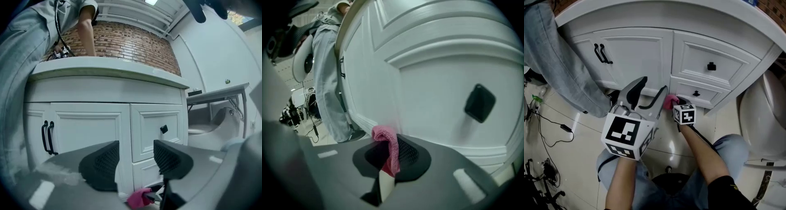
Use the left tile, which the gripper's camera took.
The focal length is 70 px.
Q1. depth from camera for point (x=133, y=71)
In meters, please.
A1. The depth is 0.212 meters.

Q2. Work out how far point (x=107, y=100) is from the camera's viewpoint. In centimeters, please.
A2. Point (x=107, y=100) sits about 21.7 centimeters away.

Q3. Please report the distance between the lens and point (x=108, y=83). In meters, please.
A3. Roughly 0.225 meters from the viewpoint.

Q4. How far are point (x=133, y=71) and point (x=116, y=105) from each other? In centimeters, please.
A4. Close to 12.5 centimeters.

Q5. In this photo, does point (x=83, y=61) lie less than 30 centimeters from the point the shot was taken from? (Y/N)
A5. Y

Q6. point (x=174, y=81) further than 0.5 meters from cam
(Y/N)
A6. N

